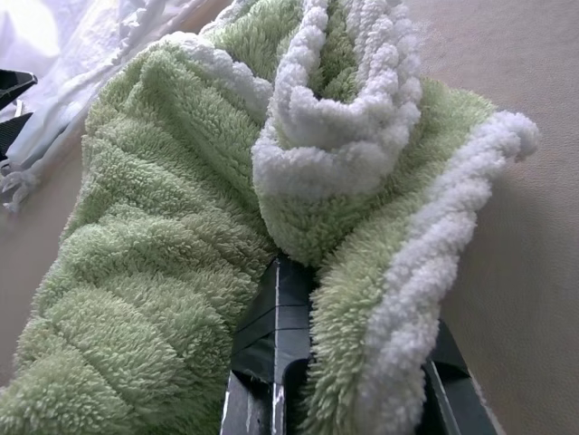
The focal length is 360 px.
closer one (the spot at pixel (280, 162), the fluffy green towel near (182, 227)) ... The spot at pixel (280, 162)
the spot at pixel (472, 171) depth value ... 6.0 centimetres
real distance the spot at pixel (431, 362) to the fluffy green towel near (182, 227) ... 5.9 centimetres
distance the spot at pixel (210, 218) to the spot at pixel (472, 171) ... 5.8 centimetres
